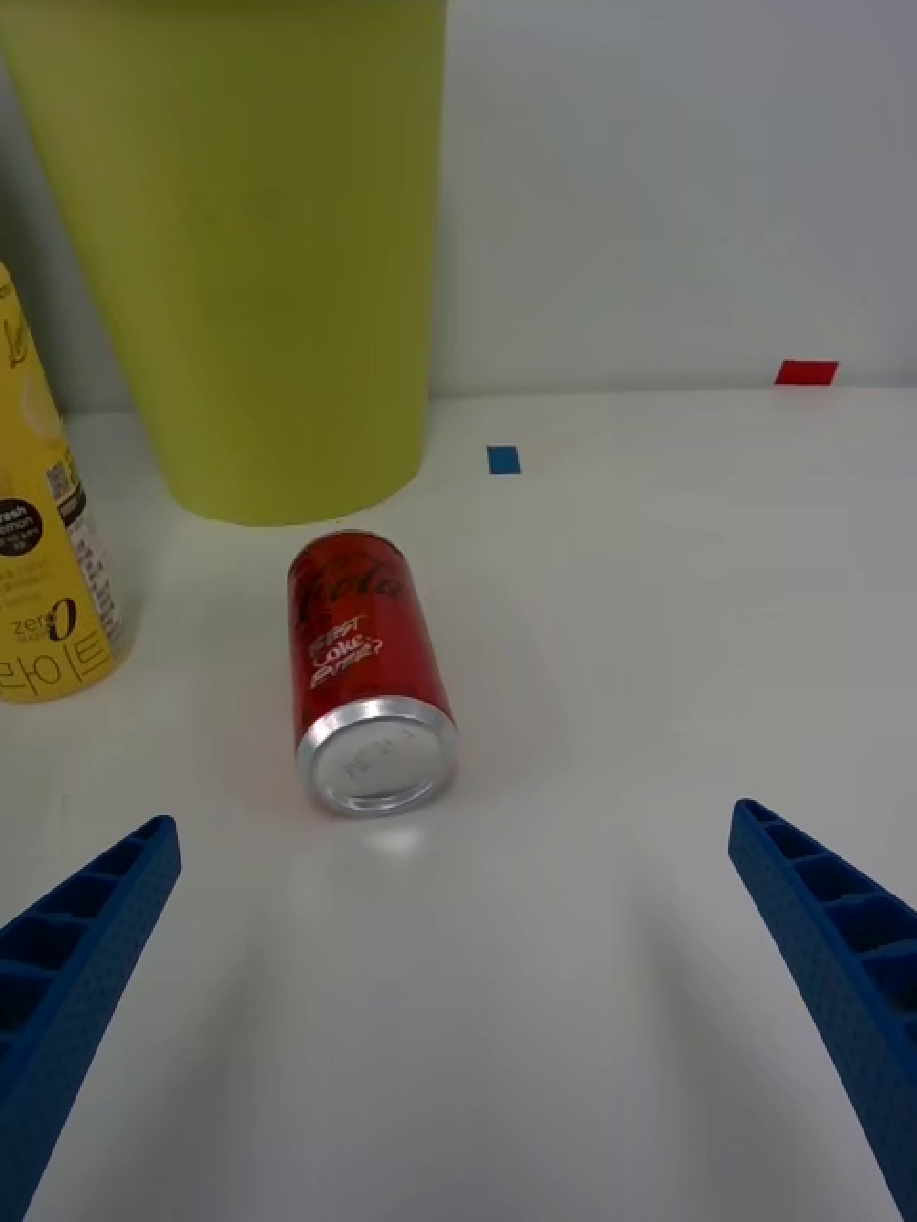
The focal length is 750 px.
1. Would pulling the light green bin seen at [256, 231] to the right bring it closer to the centre of the photo?
yes
2. Counting the yellow bottle seen at [58, 613] and the can seen at [371, 711], how many lie further right in the image than the can seen at [371, 711]: one or none?
none
3. If I tell a helper to swap the can seen at [371, 711] with the yellow bottle seen at [58, 613], in which direction would they carry the can seen at [371, 711] across the image, right or left?
left
4. Suppose the picture is shown in a mirror. Does the light green bin seen at [256, 231] then appear on the right?
yes
